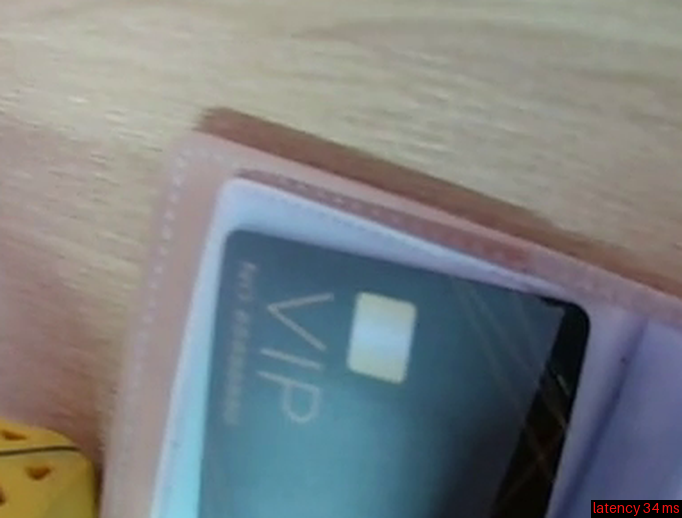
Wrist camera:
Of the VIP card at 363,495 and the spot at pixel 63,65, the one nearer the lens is the VIP card at 363,495.
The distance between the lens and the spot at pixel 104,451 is 14cm.
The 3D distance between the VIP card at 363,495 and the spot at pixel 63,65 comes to 10cm.
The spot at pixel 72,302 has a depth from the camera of 14cm.
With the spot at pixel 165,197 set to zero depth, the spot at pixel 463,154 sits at -2cm.
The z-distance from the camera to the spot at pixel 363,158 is 11cm.
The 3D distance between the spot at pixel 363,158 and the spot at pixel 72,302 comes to 6cm.
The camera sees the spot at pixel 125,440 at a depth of 13cm.
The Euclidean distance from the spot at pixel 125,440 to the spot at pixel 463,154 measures 8cm.
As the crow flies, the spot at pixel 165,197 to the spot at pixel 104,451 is 5cm.
